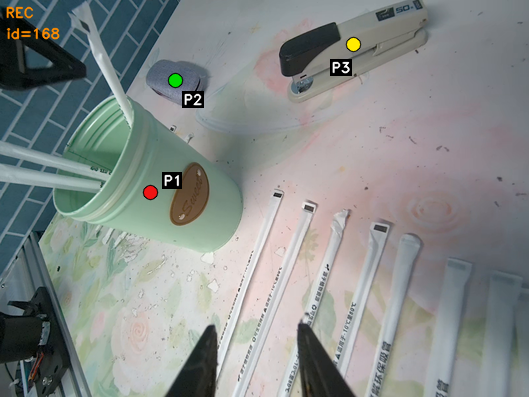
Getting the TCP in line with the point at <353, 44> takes 10.8 centimetres to the right and 12.6 centimetres up.
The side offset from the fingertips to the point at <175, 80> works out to 14.2 centimetres to the left.
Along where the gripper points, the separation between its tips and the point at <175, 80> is 39.3 centimetres.
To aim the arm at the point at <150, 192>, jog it 8.2 centimetres to the left and 1.7 centimetres up.
